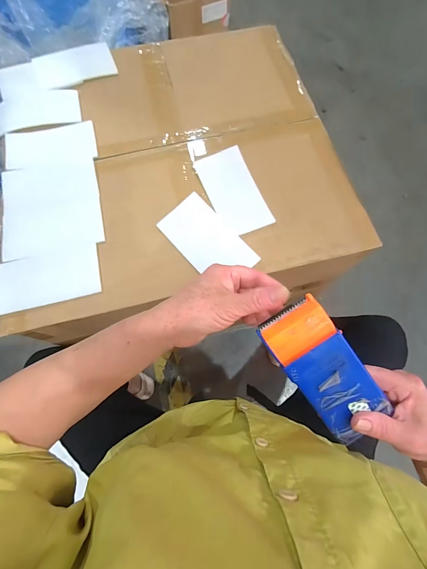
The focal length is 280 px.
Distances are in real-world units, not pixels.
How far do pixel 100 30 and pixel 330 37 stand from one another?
124.8 centimetres

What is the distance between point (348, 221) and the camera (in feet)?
1.386

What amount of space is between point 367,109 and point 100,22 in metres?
1.061

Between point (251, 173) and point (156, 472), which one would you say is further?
point (251, 173)

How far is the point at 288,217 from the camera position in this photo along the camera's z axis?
421 mm

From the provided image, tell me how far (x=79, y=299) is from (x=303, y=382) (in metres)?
0.302

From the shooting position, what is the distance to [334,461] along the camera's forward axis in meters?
0.230

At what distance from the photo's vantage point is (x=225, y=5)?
105.5 cm

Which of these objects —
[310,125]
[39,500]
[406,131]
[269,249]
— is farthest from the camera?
[406,131]

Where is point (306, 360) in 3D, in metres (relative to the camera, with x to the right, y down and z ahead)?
(0.080, 0.065, 0.241)

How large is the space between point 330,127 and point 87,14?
971mm

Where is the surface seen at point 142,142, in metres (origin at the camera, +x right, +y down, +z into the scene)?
(-0.124, -0.250, 0.494)

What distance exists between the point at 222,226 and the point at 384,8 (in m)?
2.110

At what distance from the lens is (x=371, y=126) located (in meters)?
1.208

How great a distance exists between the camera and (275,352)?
0.239 m

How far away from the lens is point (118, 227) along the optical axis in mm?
423

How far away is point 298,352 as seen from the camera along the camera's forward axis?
0.788ft

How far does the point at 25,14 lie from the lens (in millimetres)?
880

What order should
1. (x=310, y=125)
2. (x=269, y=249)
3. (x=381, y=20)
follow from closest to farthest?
(x=269, y=249), (x=310, y=125), (x=381, y=20)

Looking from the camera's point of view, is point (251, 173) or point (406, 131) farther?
point (406, 131)

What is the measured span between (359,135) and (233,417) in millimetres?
1288

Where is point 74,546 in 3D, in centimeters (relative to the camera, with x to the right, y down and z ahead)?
(-8.6, 16.3, 17.4)
